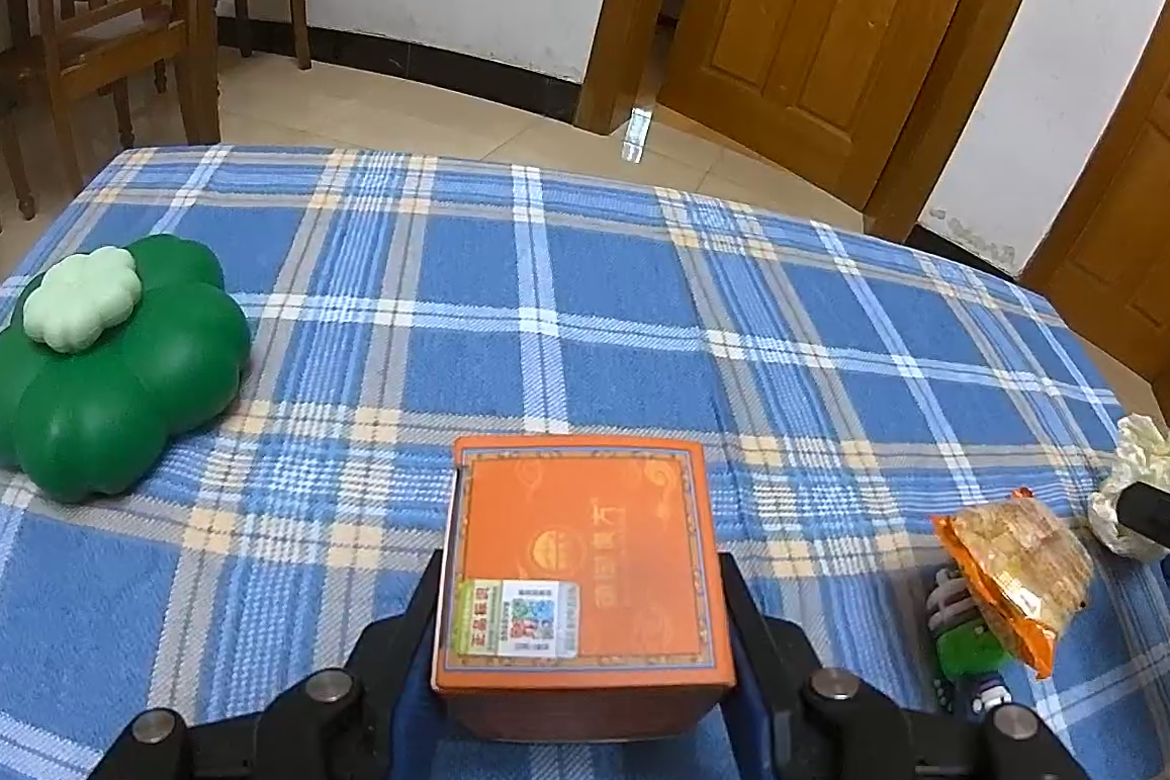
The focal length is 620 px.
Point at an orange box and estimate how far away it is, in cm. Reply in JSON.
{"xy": [579, 621], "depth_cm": 8.6}
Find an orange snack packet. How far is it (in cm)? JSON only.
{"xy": [1029, 571], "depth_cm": 12.4}
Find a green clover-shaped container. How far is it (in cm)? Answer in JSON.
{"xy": [91, 420], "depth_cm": 11.6}
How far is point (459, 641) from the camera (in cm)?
8.4
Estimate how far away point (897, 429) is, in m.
0.209
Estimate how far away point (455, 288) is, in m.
0.209
